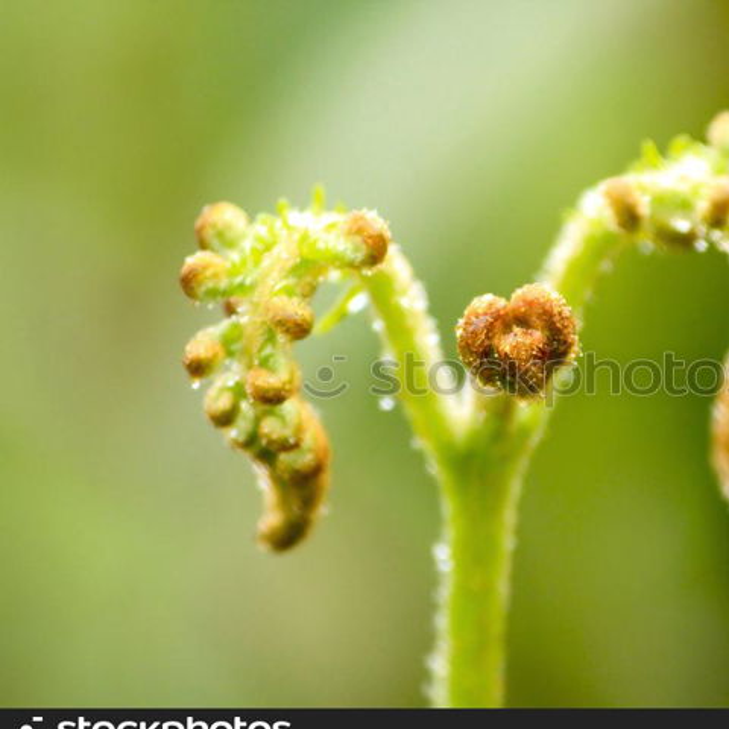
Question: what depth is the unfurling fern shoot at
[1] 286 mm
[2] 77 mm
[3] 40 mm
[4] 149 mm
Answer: [4] 149 mm

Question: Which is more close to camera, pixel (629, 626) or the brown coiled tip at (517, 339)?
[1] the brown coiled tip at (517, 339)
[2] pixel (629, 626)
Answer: [1] the brown coiled tip at (517, 339)

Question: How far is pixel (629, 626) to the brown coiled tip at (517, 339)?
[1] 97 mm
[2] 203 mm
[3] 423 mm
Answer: [1] 97 mm

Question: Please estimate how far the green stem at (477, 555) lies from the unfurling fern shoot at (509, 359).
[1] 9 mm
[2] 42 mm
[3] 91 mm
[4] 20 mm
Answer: [4] 20 mm

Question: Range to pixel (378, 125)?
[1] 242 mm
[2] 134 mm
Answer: [1] 242 mm

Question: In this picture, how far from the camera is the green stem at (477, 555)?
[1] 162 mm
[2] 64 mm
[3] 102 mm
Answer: [1] 162 mm

